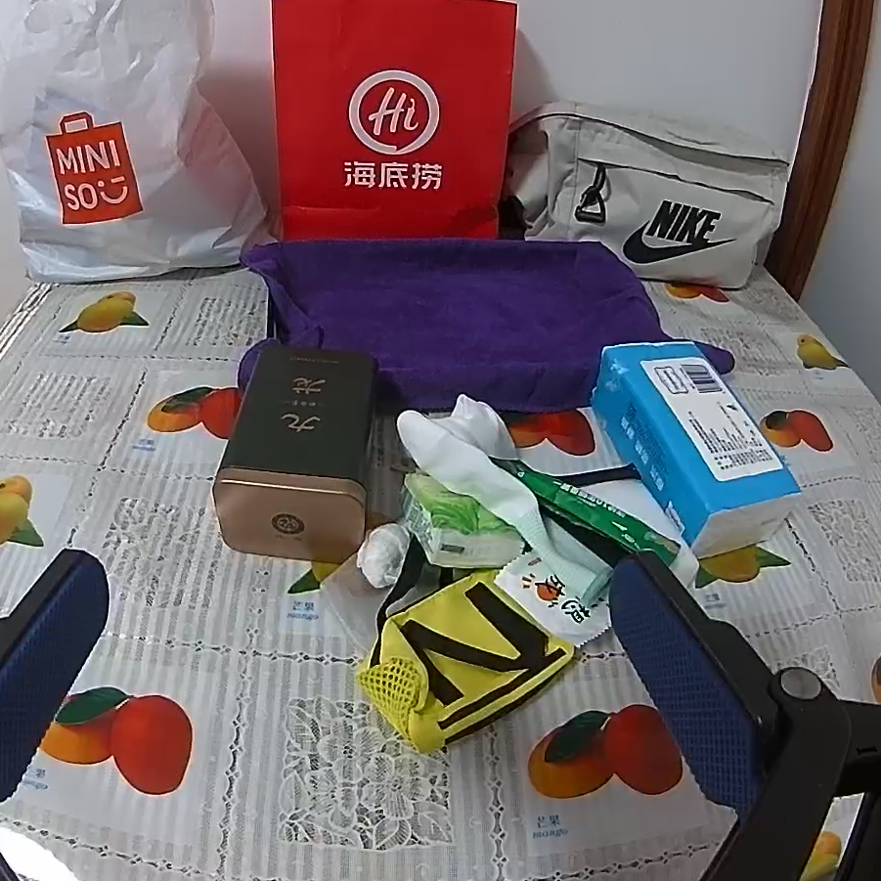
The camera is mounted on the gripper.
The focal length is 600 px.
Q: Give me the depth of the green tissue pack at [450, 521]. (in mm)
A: about 295 mm
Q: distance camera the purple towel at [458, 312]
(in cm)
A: about 53.8 cm
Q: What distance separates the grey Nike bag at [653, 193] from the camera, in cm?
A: about 55.8 cm
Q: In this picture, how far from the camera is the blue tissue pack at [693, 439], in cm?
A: about 33.7 cm
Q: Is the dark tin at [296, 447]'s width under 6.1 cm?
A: no
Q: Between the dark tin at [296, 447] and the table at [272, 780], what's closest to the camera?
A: the table
